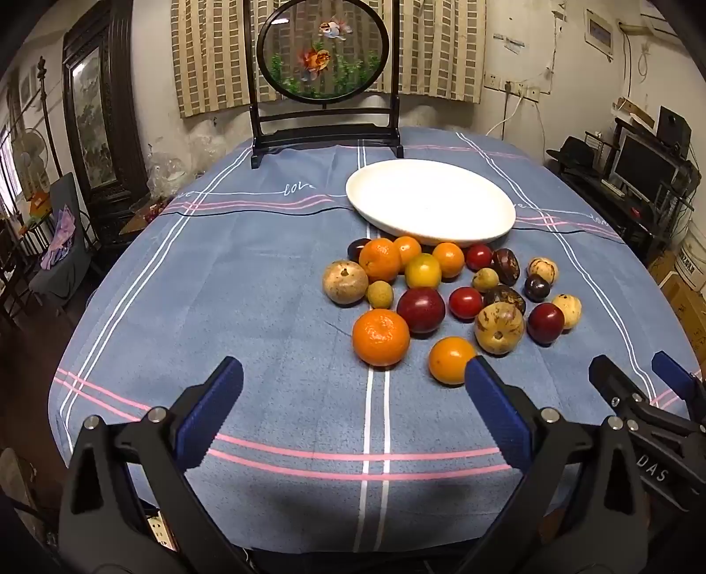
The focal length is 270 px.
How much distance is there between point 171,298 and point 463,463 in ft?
1.080

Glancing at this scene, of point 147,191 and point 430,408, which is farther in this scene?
point 147,191

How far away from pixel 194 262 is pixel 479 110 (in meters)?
1.367

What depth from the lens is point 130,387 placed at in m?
0.179

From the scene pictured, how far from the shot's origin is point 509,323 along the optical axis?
191mm

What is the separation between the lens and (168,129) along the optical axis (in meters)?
1.075

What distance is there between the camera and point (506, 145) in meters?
0.670

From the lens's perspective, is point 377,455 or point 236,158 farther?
point 236,158

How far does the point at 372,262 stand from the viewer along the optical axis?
0.264 metres

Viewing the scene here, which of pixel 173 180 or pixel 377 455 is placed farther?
pixel 173 180

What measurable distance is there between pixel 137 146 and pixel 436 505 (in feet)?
5.876

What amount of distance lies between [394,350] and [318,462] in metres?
0.098

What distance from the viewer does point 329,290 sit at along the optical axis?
0.251 meters

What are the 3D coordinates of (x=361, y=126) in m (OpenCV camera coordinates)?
(0.021, -0.377, 0.591)

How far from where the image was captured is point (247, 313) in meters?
0.253

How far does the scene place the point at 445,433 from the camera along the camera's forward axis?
6.35 inches

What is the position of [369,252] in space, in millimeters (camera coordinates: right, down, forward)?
(16, -27, 264)

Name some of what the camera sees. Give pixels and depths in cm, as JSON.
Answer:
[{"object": "fruits", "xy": [423, 310], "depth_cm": 21.6}, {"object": "round goldfish screen", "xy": [324, 53], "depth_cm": 45.3}, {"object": "bench", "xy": [265, 309], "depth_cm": 25.6}, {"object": "white plate", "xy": [430, 205], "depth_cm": 39.0}]
